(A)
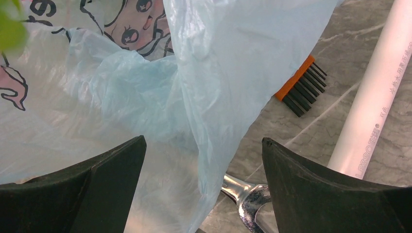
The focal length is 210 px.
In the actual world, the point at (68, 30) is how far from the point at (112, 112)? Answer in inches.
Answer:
3.6 in
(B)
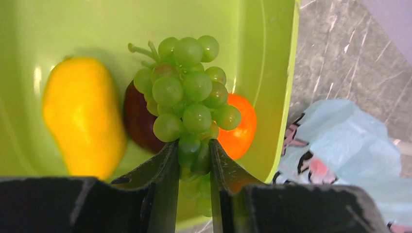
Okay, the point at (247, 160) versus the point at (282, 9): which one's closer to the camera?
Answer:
the point at (282, 9)
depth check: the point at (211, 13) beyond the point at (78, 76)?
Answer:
yes
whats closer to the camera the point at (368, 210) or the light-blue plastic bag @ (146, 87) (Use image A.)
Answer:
the point at (368, 210)
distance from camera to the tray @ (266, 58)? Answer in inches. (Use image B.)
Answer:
10.3 in
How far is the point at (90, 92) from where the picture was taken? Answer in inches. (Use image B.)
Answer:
6.9 in
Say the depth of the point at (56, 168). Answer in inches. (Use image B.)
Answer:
8.3 in
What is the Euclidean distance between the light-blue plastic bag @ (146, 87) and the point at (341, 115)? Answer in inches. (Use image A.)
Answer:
6.9 in
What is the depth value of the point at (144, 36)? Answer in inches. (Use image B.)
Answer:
9.2 in
